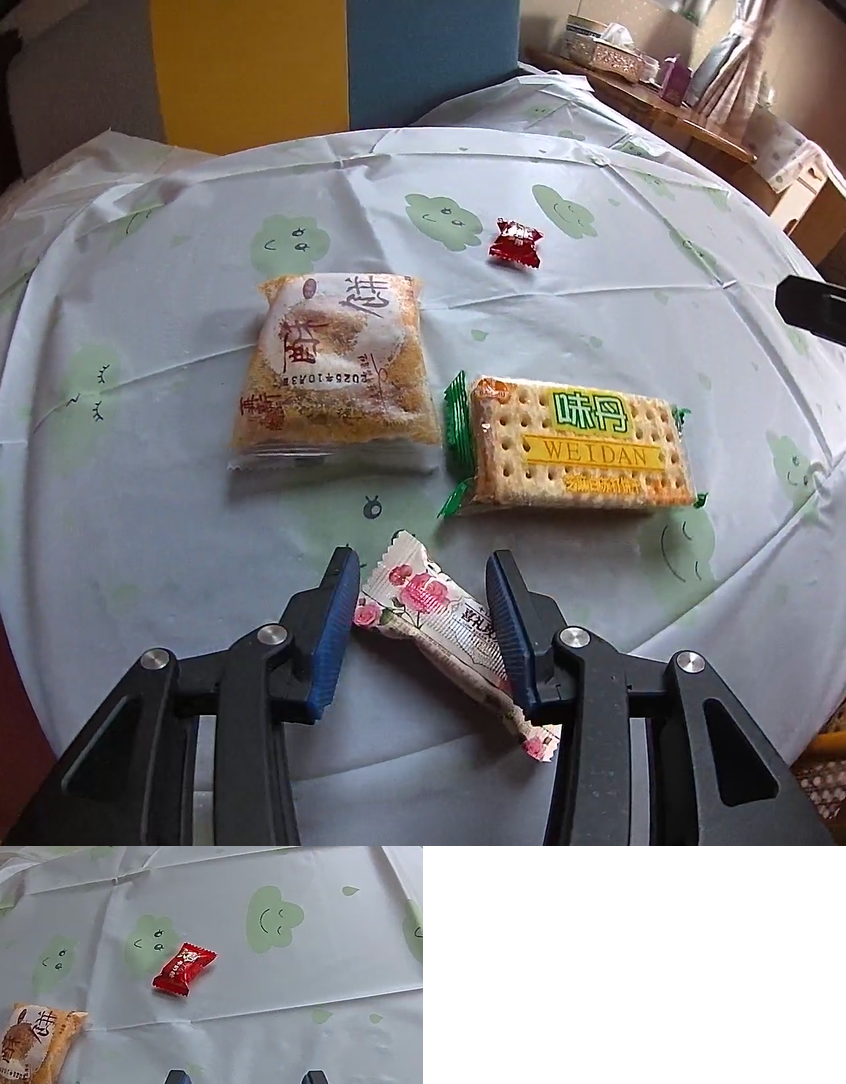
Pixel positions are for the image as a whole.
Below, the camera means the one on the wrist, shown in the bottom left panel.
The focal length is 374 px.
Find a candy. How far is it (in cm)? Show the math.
Pixel: (185, 969)
Endpoints: (165, 994), (200, 947)
Span in pixels = √((200 − 165)² + (994 − 947)²) = 59 px
True span ≈ 4.3 cm
Distance = focal length × true span ÷ span in pixels = 374 × 4.3 ÷ 59 = 27.3 cm
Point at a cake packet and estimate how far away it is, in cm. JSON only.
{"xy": [29, 1057], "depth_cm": 22.1}
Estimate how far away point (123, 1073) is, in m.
0.229
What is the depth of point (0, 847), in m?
0.500
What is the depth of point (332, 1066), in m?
0.212
